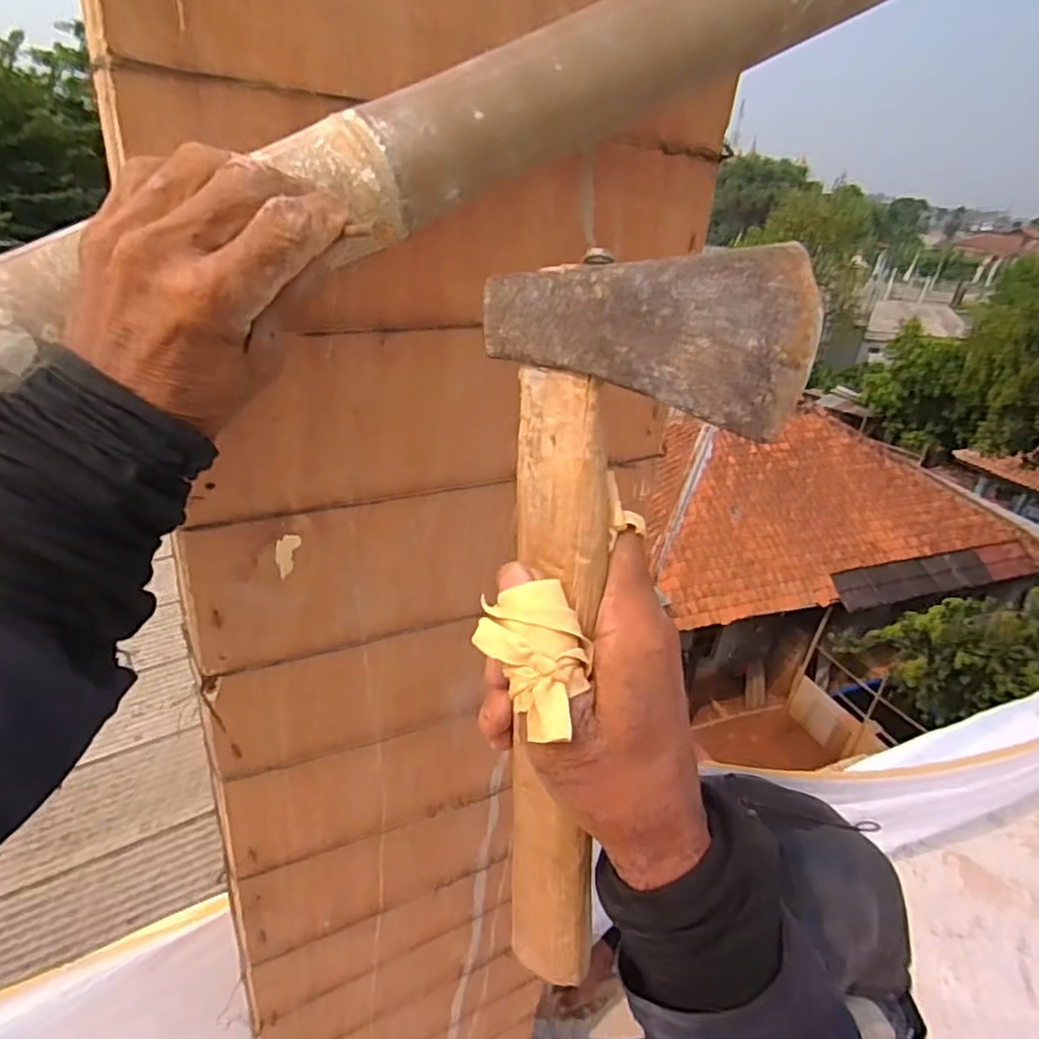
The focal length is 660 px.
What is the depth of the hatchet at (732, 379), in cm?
27.3
